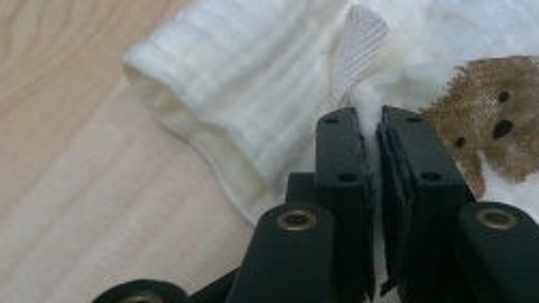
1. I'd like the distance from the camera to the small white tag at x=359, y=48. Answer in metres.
0.117
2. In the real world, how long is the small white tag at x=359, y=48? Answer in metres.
0.024
